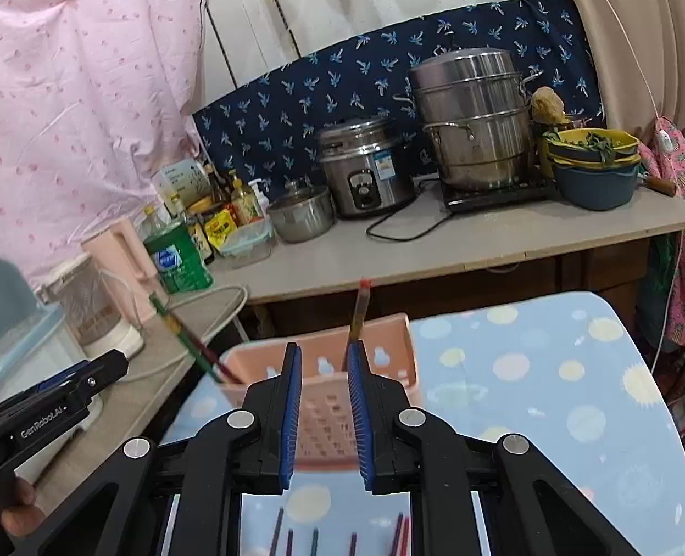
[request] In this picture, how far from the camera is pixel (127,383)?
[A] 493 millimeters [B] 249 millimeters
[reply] [A] 493 millimeters
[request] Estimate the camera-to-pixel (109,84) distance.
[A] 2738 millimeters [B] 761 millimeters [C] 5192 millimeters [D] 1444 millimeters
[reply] [B] 761 millimeters
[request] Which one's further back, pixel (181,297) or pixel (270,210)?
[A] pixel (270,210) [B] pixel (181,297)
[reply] [A] pixel (270,210)
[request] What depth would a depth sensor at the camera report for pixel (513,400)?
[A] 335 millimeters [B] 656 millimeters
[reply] [A] 335 millimeters
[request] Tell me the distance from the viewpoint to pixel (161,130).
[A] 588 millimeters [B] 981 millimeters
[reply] [B] 981 millimeters
